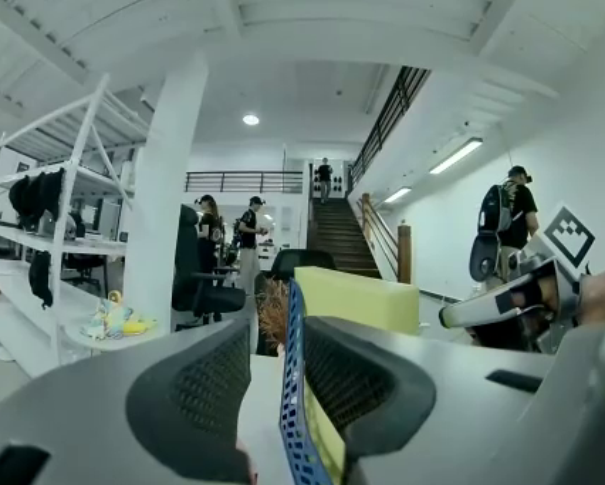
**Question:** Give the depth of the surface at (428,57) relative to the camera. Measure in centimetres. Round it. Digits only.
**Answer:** 128

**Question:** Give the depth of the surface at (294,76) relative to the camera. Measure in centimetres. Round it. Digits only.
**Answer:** 504

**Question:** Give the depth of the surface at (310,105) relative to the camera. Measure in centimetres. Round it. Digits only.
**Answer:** 655

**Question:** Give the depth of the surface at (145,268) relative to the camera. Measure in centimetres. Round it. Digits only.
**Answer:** 109

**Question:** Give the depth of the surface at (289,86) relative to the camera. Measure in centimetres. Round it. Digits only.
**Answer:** 549

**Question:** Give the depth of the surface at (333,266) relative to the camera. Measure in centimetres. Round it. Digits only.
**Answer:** 113

